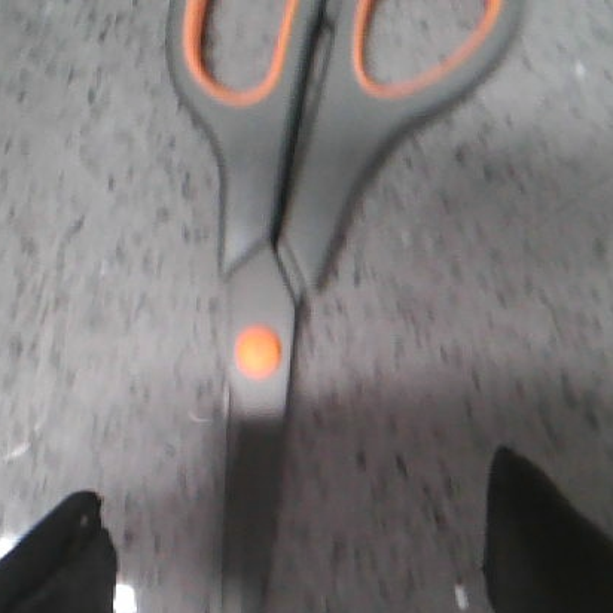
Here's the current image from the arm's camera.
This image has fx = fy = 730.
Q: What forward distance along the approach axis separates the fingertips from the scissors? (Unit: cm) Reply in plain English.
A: About 7.2 cm along the axis.
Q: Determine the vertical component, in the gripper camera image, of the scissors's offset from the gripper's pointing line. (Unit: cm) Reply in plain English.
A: Approximately 5.0 cm up.
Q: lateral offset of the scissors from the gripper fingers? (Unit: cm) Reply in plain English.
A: 0.2 cm to the left, more or less.
